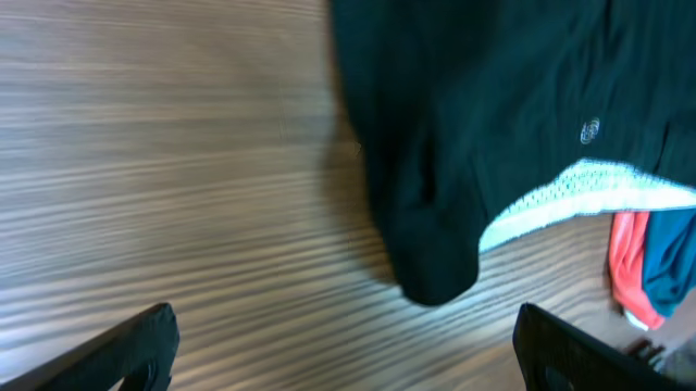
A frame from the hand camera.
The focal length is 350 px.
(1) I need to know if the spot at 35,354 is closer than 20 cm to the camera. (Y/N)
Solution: Y.
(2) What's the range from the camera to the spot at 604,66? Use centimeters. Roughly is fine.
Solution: ~27 cm.
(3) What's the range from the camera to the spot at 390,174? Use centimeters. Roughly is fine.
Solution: ~18 cm.
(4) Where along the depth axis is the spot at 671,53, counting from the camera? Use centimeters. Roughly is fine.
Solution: ~31 cm.
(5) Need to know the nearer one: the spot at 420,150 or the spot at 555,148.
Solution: The spot at 420,150.
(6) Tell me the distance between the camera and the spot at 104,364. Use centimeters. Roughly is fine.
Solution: ~7 cm.
